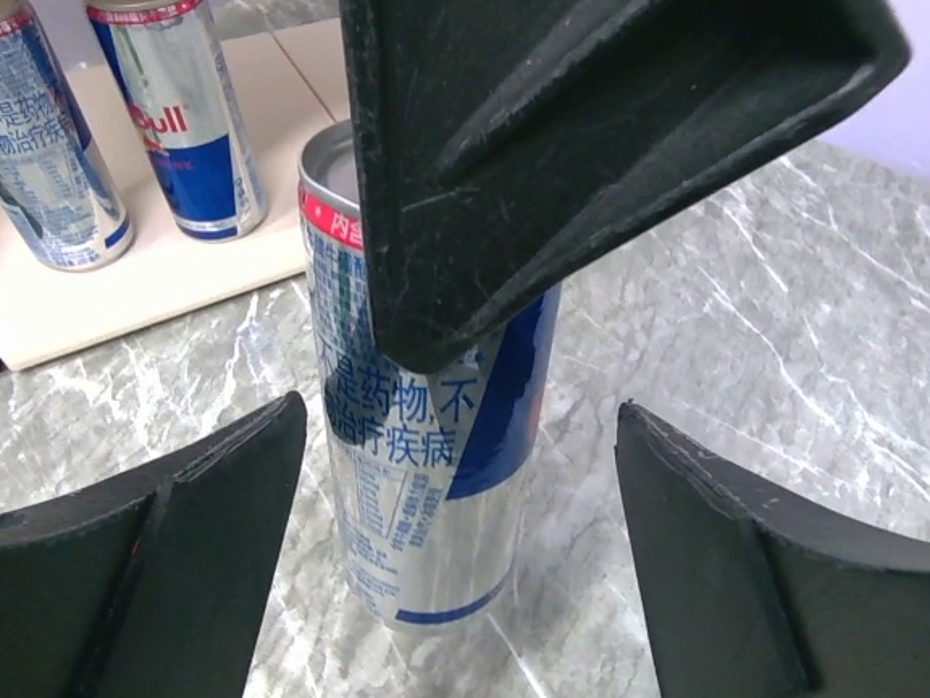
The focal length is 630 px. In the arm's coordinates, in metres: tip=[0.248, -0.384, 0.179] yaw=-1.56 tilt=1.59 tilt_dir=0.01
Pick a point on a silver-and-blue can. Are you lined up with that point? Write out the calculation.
Silver-and-blue can: pixel (31, 146)
Where the gripper would land if it went straight down: (445, 625)
Error right in the picture ≈ -0.203 m
Error up in the picture ≈ 0.171 m
Picture right, in the arm's axes = (cos(yaw), sin(yaw)) = (cos(-1.56), sin(-1.56)) = (0.011, -1.000)
Picture up, in the arm's axes = (-sin(yaw), cos(yaw)) = (1.000, 0.011)
Move = error right × picture right + error up × picture up = -0.203 × (0.011, -1.000) + 0.171 × (1.000, 0.011) = (0.169, 0.205) m
Goal = tip + move = (0.248, -0.384) + (0.169, 0.205) = (0.417, -0.179) m
Length of the move = √(0.169² + 0.205²) = 0.266 m
Lined up (within 0.02 m)? 0.266 ≥ 0.02, so no
